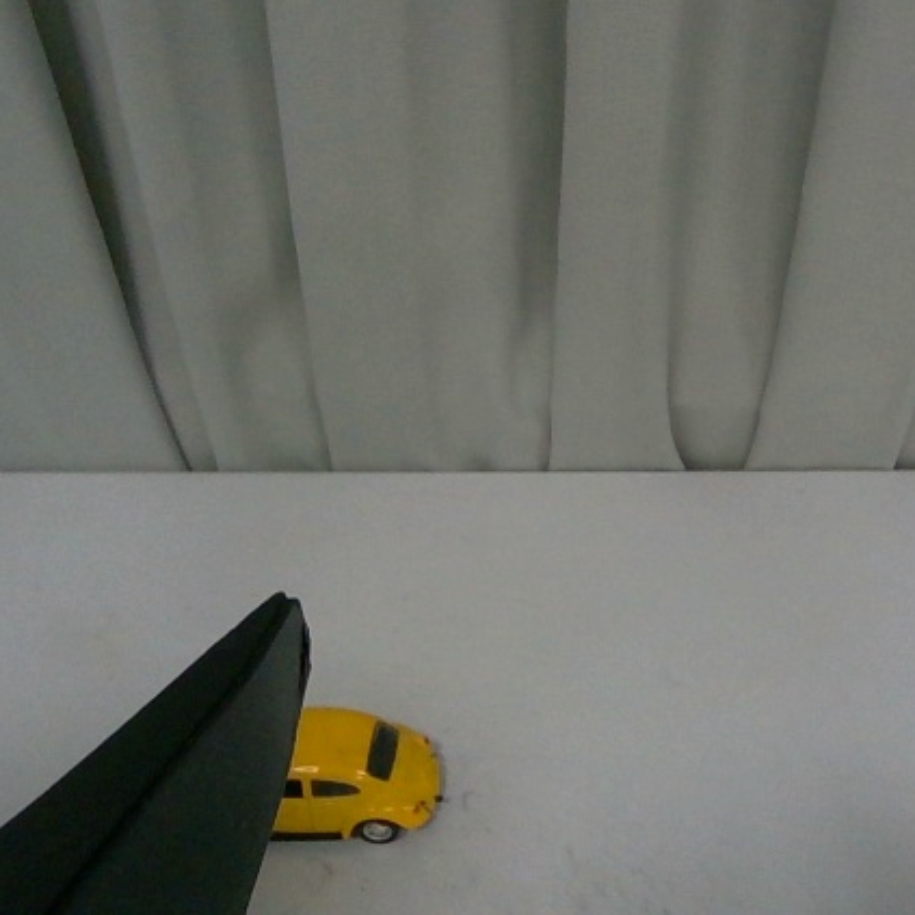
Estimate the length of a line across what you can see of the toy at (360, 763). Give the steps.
Physical size ≈ 4.9 cm
Opposite edges: (355, 837), (365, 712)
Size in the image = √((365 - 355)² + (837 - 712)²) = 125 px
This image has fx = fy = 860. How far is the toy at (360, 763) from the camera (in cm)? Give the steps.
Distance = focal length · physical size / size in the image = 860 · 4.9 / 125 = 33.7 cm
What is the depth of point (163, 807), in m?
0.07
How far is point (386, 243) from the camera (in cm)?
45.9
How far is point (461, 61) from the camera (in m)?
0.41
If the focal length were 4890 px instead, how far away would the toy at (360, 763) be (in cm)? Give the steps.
Distance = focal length · physical size / size in the image = 4890 · 4.9 / 125 = 191.7 cm
